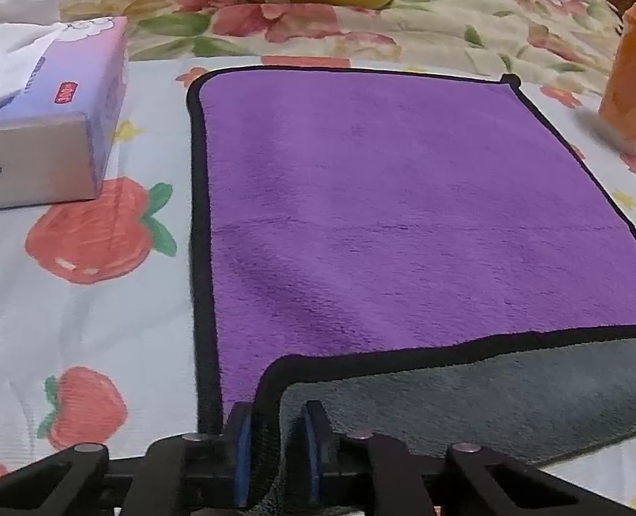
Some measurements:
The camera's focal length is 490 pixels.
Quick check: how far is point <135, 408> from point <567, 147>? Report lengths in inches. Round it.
14 inches
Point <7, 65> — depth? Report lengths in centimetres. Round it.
22 centimetres
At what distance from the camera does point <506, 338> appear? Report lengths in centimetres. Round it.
20 centimetres
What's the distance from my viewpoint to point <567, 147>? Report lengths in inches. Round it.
14 inches
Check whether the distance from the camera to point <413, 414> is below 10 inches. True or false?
true
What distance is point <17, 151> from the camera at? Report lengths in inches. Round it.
8 inches
